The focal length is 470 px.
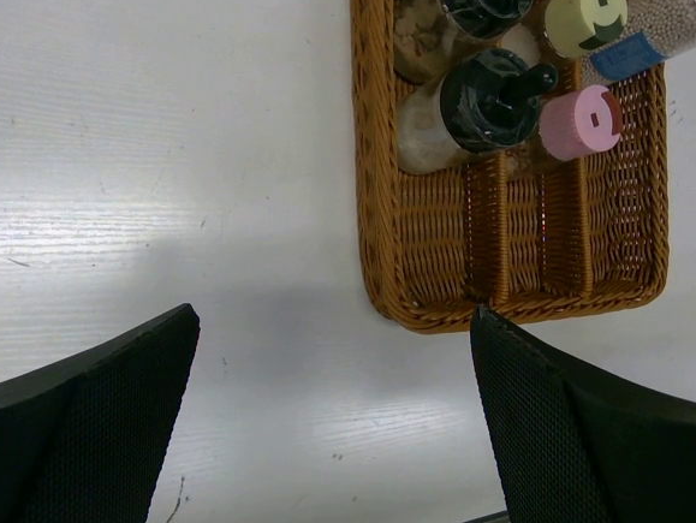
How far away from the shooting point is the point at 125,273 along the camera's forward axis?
1.045 feet

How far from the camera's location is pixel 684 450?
5.2 cm

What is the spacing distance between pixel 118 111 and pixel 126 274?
11.0 cm

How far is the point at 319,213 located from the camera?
1.212ft

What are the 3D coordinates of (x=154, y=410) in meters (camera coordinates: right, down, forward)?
(-0.048, 0.037, 0.117)

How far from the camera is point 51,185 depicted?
11.84 inches

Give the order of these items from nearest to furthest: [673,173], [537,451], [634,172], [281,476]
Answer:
[537,451]
[281,476]
[634,172]
[673,173]

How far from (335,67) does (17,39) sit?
0.214 meters

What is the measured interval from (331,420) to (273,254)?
140mm

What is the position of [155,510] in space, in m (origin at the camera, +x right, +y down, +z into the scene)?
(-0.135, 0.174, 0.329)

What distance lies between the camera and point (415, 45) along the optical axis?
351mm

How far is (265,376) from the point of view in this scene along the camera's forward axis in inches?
14.02

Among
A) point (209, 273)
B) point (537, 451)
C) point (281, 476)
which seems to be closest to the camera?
point (537, 451)

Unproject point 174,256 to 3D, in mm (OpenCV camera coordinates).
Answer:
(-121, -3, 330)

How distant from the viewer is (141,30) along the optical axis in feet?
1.046

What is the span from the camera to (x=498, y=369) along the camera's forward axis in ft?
0.385

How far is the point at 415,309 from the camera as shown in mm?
332

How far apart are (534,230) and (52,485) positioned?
0.432 metres

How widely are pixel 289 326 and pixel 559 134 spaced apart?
0.241m

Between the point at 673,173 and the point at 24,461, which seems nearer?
the point at 24,461

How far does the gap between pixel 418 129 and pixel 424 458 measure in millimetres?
277

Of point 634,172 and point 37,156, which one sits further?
point 634,172

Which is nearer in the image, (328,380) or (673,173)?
(328,380)
